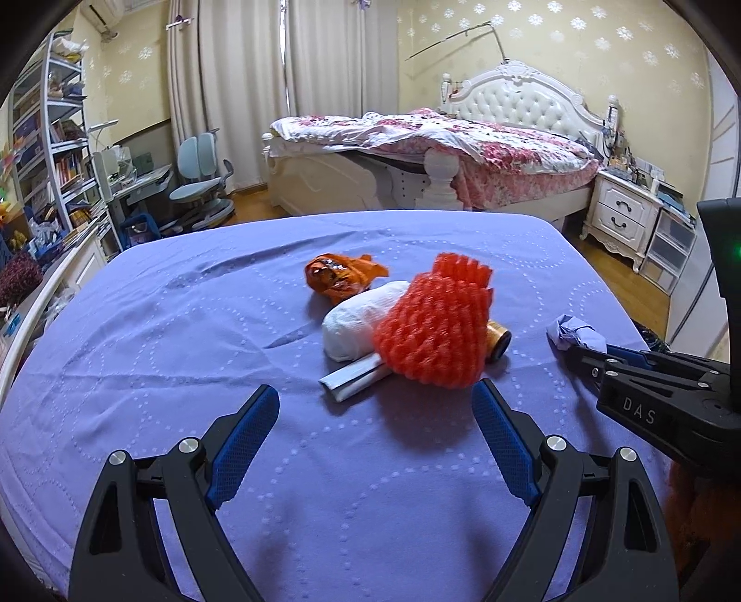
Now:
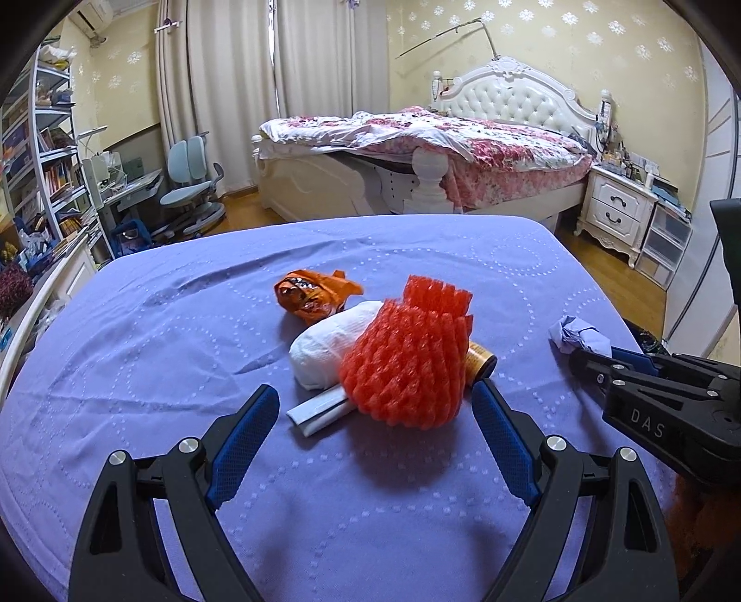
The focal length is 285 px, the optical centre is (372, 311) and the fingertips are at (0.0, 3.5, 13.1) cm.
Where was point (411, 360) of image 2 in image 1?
[443, 322]
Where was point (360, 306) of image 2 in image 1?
[388, 285]
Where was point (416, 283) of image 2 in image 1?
[445, 258]
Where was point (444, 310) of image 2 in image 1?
[470, 281]
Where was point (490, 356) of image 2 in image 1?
[505, 331]
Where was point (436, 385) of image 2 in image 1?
[464, 346]
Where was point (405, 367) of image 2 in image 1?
[437, 328]
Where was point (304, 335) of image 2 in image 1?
[338, 308]
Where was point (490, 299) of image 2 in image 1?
[502, 287]
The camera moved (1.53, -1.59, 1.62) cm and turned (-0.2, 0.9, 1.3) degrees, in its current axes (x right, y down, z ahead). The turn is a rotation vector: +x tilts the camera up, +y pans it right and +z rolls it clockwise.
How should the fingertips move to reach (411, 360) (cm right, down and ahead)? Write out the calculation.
In image 1: (443, 322)
Lens distortion: small
Without the rotation = (443, 322) rotated by (0.2, -0.9, -1.3) degrees = (438, 319)
Parallax in y = 319 - 360 = -41 px
Pixels from centre = 319 - 311 = 8 px
Depth = (focal length * move down - pixels from centre * move ahead) / parallax = (285 * (-1.59) - 8 * 1.62) / (-41) = (-453.15 - 12.96) / (-41) = -466.11 / (-41) = 11.4 cm
Right of the camera = (x - centre x) * depth / focal length = (411 - 372) * 11.4 / 285 = 1.6 cm
Down from the camera = (y - centre y) * depth / focal length = (360 - 311) * 11.4 / 285 = 2.0 cm
Offset = (right, down, depth) - fingertips = (1.6, 2.0, 11.4) - (0.0, 3.5, 13.1) = (1.6, -1.5, -1.7) cm
If I closed now, would that point be between the fingertips? no
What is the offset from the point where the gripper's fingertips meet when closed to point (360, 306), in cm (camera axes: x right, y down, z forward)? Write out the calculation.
In image 1: (388, 285)
Lens distortion: small
Without the rotation = (388, 285) rotated by (0.2, -0.9, -1.3) degrees = (383, 284)
Parallax in x = 383 - 360 = 23 px
Pixels from centre = 383 - 372 = 11 px
Depth = (focal length * move right - pixels from centre * move ahead) / parallax = (285 * 1.53 - 11 * 1.62) / 23 = (436.05 - 17.82) / 23 = 418.23 / 23 = 18.2 cm
Right of the camera = (x - centre x) * depth / focal length = (360 - 372) * 18.2 / 285 = -0.8 cm
Down from the camera = (y - centre y) * depth / focal length = (306 - 311) * 18.2 / 285 = -0.3 cm
Offset = (right, down, depth) - fingertips = (-0.8, -0.3, 18.2) - (0.0, 3.5, 13.1) = (-0.8, -3.8, 5.1) cm
If I closed now, would that point be between the fingertips? no
